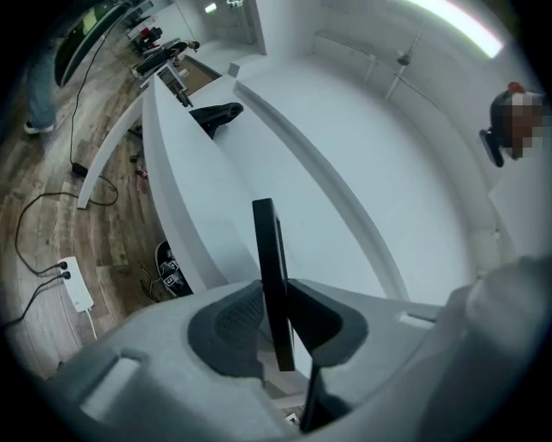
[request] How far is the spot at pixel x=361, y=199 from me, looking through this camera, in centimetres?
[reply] 96.8 centimetres.
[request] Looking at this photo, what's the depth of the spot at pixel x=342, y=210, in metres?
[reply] 1.124 metres.
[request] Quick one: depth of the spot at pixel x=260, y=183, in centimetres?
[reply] 123.6 centimetres.
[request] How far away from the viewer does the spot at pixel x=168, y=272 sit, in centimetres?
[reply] 62.3 centimetres.
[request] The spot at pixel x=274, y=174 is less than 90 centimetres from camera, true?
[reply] No.
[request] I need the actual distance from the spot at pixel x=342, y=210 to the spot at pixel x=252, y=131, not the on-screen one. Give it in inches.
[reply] 51.4 inches.
